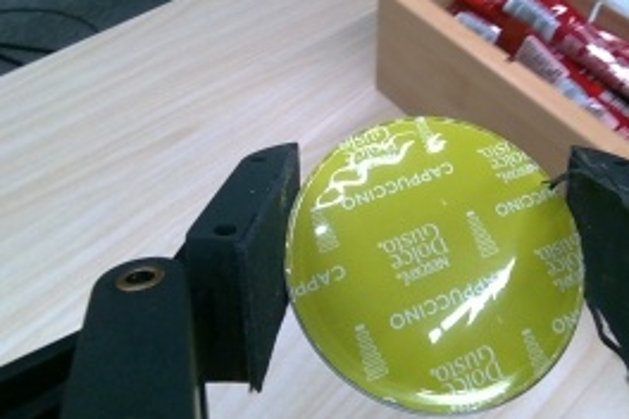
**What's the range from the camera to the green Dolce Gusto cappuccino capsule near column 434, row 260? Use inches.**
It's about 3.3 in away.

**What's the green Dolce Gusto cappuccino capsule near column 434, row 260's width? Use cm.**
About 4.9 cm, judging by the image.

